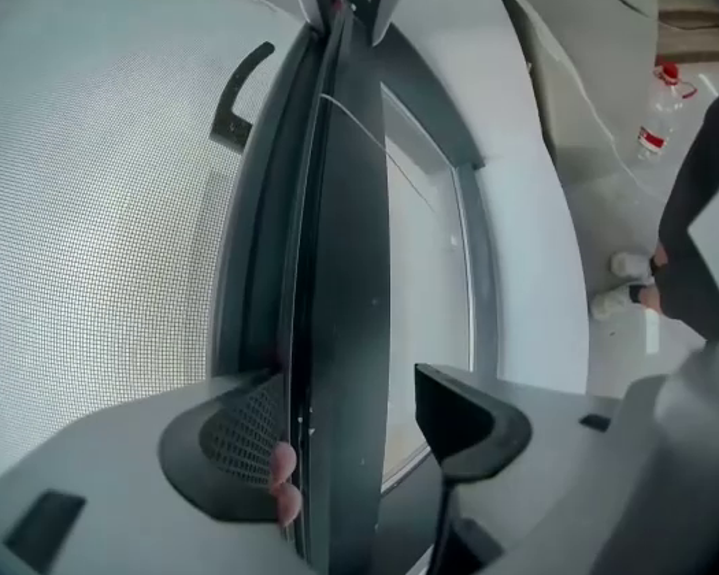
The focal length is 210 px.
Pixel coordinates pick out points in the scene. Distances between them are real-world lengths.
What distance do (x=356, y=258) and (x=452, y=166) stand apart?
0.805 metres

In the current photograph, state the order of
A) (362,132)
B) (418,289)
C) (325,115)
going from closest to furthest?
(325,115) < (362,132) < (418,289)

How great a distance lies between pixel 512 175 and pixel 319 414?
3.014 feet

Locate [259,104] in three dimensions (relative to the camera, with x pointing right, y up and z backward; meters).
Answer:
(-0.090, 0.165, -0.135)

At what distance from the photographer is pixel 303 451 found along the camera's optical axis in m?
0.107

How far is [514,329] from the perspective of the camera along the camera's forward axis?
0.574m

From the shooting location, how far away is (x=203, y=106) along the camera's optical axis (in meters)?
0.115

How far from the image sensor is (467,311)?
64.2cm

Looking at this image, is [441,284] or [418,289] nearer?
[418,289]

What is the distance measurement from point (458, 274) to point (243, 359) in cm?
64.8

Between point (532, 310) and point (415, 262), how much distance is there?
1.491ft

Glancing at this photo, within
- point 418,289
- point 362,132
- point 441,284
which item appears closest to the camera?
point 362,132

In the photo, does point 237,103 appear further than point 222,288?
Yes

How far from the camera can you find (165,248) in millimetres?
111

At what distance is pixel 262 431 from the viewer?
6.3 centimetres

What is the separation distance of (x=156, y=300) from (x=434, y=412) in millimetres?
175

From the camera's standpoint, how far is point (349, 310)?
0.140 m

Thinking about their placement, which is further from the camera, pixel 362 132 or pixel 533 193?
pixel 533 193

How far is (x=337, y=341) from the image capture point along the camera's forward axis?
0.403 ft

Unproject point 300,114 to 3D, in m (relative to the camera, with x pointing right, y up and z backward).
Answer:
(-0.035, 0.106, -0.100)

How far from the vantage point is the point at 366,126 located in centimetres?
13.5

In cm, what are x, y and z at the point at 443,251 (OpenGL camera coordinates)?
(23.6, 10.0, -55.6)

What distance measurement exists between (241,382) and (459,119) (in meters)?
0.778
